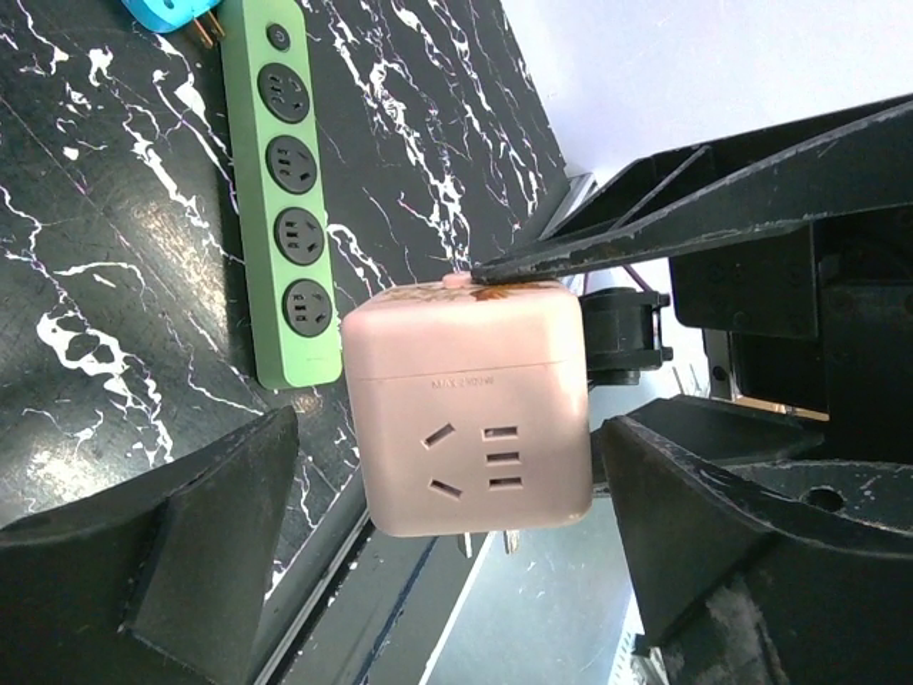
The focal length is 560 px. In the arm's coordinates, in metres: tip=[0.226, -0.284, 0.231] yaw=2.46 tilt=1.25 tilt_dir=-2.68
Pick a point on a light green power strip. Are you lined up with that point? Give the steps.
Light green power strip: pixel (264, 43)
Spot straight below the gripper: (451, 419)
Gap right in the image ≈ 0.042 m, after correcting for the viewing angle (in raw pixels, the point is left of the landing spot)
Gap up in the image ≈ 0.232 m
Image right, in the arm's axes = (cos(yaw), sin(yaw)) = (cos(2.46), sin(2.46)) = (-0.777, 0.630)
Image up, in the arm's axes = (-sin(yaw), cos(yaw)) = (-0.630, -0.777)
Move = gap right · image right + gap up · image up = 0.042 · (-0.777, 0.630) + 0.232 · (-0.630, -0.777) = (-0.179, -0.154) m
Goal = tip + move = (0.226, -0.284) + (-0.179, -0.154) = (0.047, -0.438) m
Distance to move = √((-0.179)² + (-0.154)²) = 0.236 m
Lined up (within 0.02 m)? 0.236 ≥ 0.02, so no
